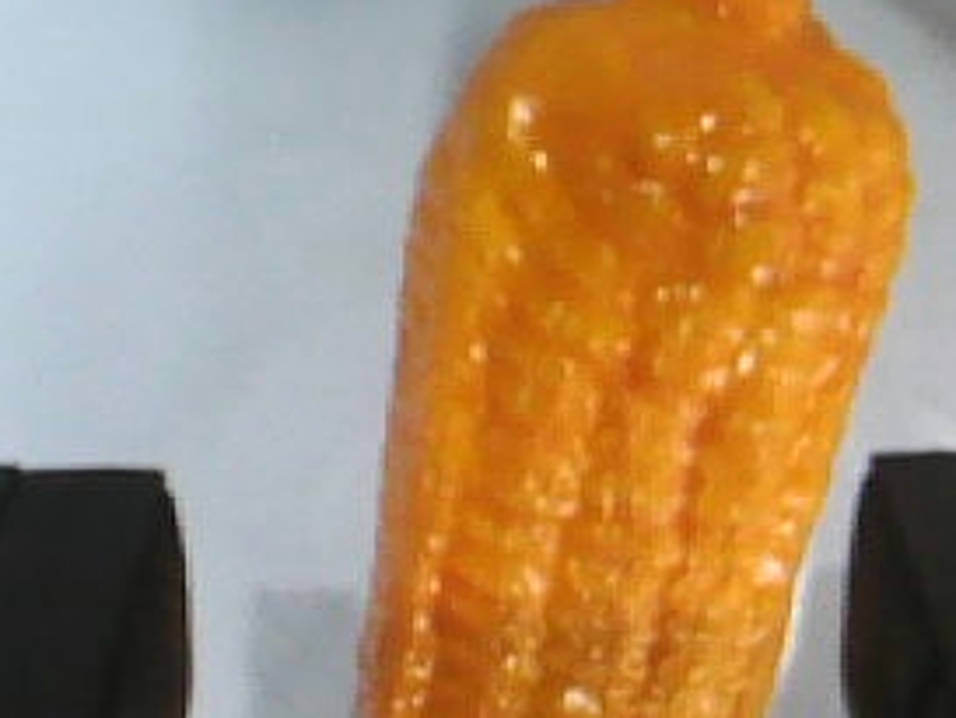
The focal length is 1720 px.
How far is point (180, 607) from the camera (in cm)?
11.0
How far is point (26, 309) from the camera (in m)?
0.21
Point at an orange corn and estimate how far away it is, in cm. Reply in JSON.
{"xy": [667, 187], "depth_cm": 13.4}
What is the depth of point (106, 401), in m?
0.21
